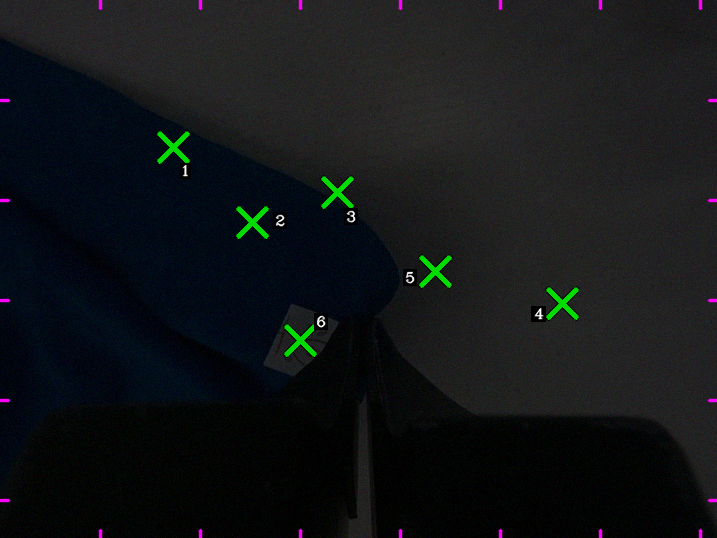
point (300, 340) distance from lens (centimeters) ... 19.5
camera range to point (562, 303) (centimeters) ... 18.6
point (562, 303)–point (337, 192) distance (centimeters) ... 10.7
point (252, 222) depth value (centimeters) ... 19.0
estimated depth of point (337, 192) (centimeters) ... 18.8
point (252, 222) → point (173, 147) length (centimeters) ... 4.7
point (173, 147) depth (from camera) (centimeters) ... 18.9
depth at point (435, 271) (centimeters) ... 19.1
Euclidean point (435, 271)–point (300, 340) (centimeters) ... 6.6
